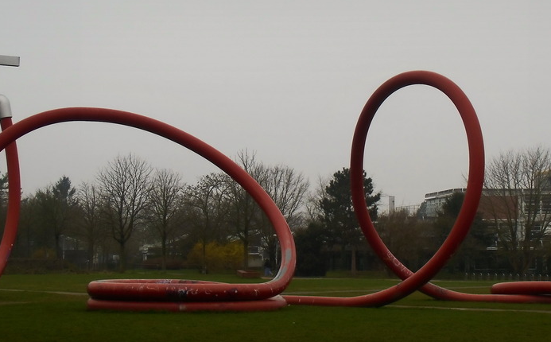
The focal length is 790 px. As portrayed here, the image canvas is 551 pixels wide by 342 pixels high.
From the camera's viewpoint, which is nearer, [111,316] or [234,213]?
[111,316]

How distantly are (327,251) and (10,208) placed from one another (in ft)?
132

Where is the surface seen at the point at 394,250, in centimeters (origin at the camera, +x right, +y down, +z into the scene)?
(875, 580, 5741)

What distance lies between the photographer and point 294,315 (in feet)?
56.5

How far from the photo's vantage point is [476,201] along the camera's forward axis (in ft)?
55.3

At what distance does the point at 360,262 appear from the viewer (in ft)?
209

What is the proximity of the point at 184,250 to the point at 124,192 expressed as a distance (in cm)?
962

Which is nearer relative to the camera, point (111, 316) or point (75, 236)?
point (111, 316)

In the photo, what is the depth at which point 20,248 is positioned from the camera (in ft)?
253

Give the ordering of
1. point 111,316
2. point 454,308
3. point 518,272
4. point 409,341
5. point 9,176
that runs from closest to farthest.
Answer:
point 409,341 < point 111,316 < point 454,308 < point 9,176 < point 518,272

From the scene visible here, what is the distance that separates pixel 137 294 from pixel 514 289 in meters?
10.9

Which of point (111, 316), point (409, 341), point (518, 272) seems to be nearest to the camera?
point (409, 341)

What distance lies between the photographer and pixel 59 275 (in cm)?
4843

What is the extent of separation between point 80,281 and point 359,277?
74.1 ft

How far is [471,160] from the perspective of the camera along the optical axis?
17.2 m

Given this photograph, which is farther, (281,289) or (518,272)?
(518,272)

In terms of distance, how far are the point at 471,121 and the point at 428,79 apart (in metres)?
1.89

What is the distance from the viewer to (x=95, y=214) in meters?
62.6

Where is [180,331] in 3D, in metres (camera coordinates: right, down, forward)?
(-1.64, 2.76, 13.61)

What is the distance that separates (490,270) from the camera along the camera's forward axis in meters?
57.0

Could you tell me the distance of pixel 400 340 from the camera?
12.7 m

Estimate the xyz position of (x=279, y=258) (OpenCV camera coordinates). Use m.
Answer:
(0.33, 6.99, 63.12)

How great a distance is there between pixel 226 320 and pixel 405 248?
42.8 m
